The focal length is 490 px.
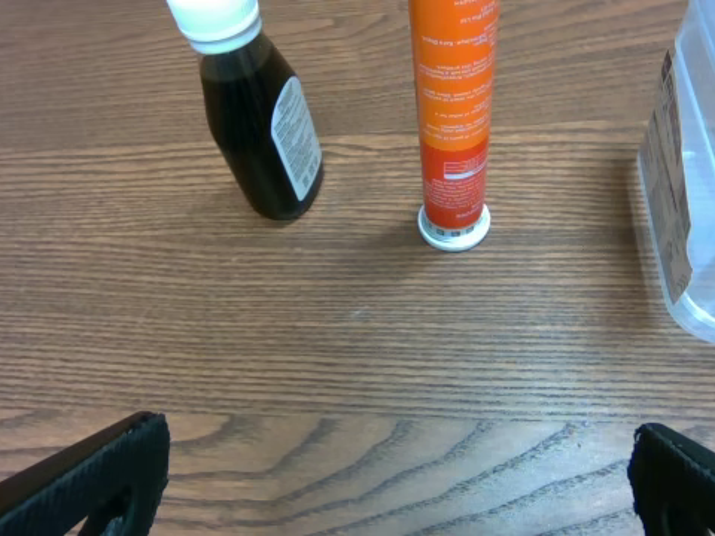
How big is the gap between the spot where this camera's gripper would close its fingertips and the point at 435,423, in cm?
9.7

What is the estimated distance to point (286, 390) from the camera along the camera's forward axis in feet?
0.668

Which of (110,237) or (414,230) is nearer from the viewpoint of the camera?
(414,230)

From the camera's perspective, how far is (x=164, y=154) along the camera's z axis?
29.8 cm

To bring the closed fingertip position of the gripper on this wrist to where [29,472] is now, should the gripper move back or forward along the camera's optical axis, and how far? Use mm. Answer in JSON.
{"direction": "back", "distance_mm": 23}

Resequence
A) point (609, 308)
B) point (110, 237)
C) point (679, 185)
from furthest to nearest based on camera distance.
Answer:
point (110, 237) > point (609, 308) > point (679, 185)

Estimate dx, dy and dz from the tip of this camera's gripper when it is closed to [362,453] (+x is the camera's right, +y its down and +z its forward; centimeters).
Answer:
(-0.5, 3.7, 9.0)

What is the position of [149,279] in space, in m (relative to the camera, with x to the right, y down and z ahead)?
(-0.102, 0.006, 0.248)

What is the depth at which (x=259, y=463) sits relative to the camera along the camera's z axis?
19.0cm

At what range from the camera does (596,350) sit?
0.189m

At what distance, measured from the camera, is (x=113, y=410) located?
0.213m

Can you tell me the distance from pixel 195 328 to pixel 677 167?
0.687 ft

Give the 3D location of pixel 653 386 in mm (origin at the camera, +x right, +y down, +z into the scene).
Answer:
(115, 46, 178)

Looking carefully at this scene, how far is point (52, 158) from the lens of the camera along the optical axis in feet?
1.026

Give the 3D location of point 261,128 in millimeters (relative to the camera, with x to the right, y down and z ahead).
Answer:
(-39, -58, 204)

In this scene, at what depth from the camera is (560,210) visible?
228 millimetres

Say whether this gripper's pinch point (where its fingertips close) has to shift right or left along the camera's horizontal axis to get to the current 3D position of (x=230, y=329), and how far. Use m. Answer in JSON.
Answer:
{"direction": "left", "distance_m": 0.064}

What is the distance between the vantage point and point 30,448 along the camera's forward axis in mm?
210

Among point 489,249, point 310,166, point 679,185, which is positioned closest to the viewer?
point 679,185

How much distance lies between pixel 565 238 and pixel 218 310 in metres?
0.165

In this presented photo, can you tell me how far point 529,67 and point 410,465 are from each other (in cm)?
24.0

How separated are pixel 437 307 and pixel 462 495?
0.252 ft

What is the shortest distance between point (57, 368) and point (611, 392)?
23.9 centimetres

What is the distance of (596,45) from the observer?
0.289m

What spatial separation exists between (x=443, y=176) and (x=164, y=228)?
156 mm

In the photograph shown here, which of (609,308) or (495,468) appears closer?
(495,468)

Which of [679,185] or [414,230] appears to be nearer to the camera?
[679,185]
